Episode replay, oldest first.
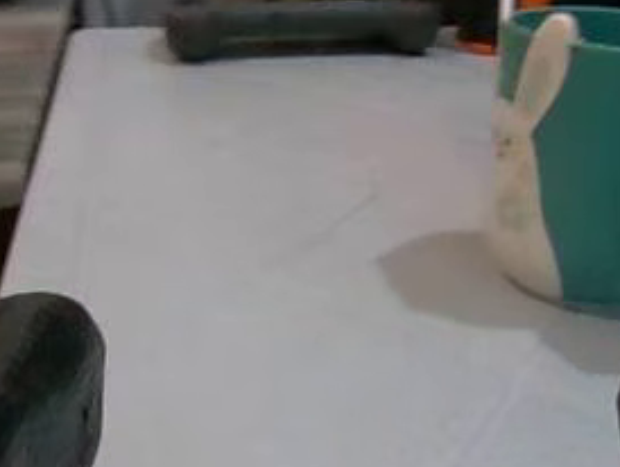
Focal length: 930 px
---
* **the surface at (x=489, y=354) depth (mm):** 305
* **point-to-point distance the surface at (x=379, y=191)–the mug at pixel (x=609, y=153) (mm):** 156
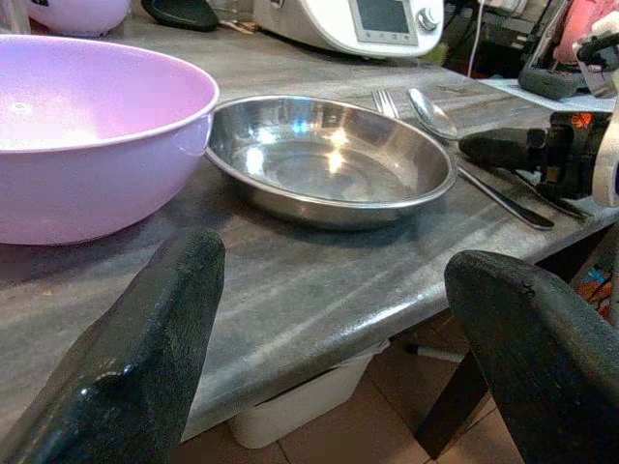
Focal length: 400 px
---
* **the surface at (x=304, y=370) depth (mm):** 155
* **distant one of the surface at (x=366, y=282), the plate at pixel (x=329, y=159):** plate at pixel (x=329, y=159)
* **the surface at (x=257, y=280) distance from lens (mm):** 183
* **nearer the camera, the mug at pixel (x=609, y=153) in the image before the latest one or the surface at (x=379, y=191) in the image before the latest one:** mug at pixel (x=609, y=153) in the image before the latest one
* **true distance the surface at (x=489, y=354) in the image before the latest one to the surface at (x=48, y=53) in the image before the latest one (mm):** 438
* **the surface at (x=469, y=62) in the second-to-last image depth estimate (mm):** 673
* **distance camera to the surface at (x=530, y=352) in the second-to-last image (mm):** 307
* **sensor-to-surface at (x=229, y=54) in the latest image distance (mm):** 503
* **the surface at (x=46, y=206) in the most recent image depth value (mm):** 132
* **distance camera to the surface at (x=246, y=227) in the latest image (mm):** 212
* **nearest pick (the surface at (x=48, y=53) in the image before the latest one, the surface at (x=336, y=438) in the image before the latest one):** surface at (x=336, y=438) in the image before the latest one
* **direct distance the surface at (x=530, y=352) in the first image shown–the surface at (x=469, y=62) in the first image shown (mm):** 403
